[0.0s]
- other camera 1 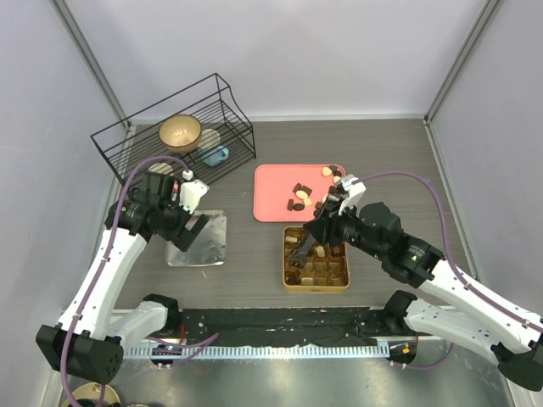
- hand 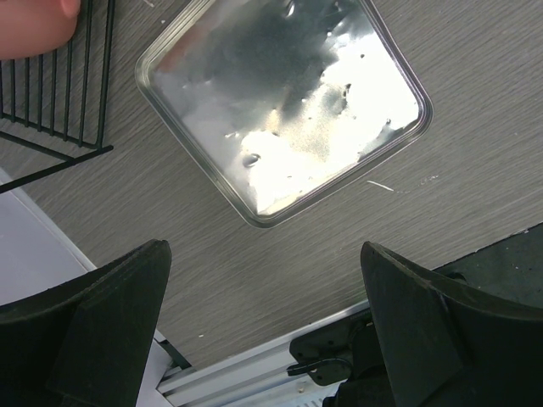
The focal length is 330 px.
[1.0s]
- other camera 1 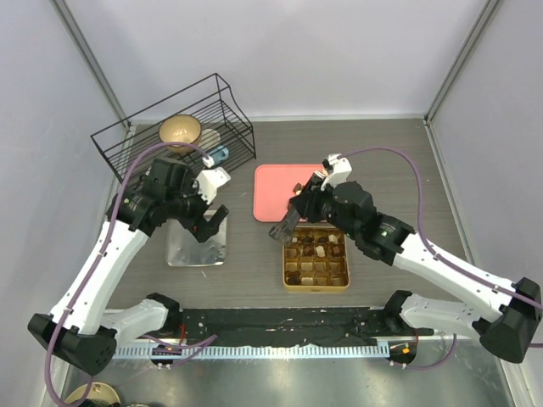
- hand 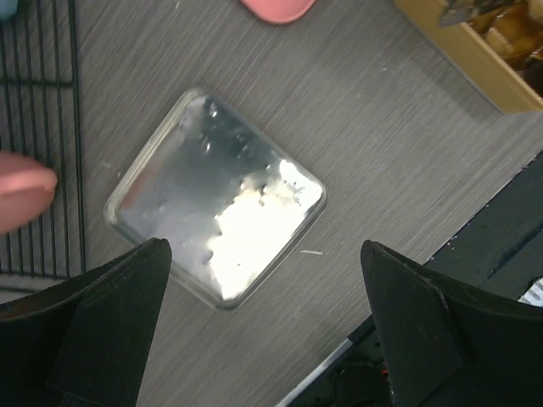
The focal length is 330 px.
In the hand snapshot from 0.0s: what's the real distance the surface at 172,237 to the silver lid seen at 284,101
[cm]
Around 18.3 cm
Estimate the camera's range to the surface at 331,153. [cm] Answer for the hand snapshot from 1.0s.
Around 34.2 cm
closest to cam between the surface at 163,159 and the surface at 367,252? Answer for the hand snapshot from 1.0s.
The surface at 367,252
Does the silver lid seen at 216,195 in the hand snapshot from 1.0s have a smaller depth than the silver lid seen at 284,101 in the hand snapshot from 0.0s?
No
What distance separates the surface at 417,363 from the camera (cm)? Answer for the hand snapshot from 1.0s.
Around 9.5 cm
